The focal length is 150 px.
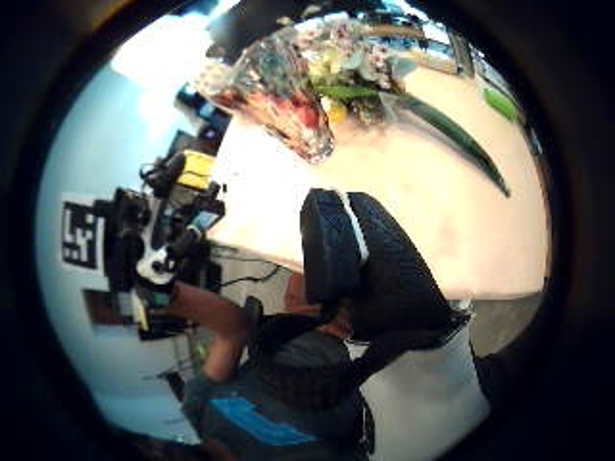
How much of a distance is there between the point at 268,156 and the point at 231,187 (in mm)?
172

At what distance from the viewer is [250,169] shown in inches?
16.66

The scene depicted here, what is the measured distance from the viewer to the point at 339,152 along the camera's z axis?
278mm

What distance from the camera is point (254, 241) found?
1.228 ft

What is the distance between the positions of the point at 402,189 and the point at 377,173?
5.3cm

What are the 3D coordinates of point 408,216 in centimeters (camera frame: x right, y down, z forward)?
(17.8, -3.9, 20.1)

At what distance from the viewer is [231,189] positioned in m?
0.47

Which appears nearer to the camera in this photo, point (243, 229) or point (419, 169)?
point (419, 169)

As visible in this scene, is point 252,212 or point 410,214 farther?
point 252,212

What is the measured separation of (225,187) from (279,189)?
25.0cm

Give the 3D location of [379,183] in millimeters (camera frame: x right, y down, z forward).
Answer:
(144, -101, 230)

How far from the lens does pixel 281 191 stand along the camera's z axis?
13.61 inches

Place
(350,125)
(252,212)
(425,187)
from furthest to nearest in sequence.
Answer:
1. (252,212)
2. (350,125)
3. (425,187)

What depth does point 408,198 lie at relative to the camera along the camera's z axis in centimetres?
20.2

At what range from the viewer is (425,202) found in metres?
0.18

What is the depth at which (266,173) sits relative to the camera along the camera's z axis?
0.38 meters

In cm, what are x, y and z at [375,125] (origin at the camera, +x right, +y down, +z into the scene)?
(16.6, -24.3, 23.8)

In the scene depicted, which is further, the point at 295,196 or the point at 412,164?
the point at 295,196

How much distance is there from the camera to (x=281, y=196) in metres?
0.34

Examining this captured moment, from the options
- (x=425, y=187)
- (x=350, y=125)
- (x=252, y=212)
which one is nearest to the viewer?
(x=425, y=187)

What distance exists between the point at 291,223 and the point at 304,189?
81 mm

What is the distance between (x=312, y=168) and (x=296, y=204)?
0.09 meters

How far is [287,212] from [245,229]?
0.477ft
